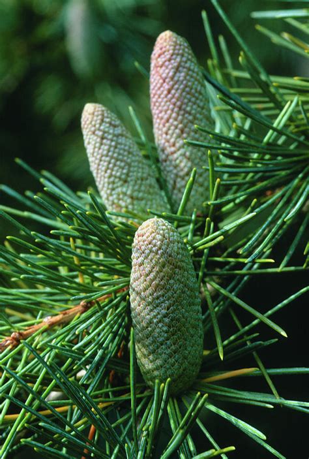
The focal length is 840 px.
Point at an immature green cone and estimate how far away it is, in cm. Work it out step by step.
Pixel: (178, 117)
Edges: (169, 31), (189, 212)
Size in pixels = sqrt((189 - 169)^2 + (212 - 31)^2) = 182 px
Actual size: about 4.1 cm
Depth = focal length * actual size / size in pixels = 840 * 4.1 / 182 = 18.9 cm
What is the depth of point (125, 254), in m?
0.177
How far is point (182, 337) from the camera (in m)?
0.163
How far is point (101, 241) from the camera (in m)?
0.174
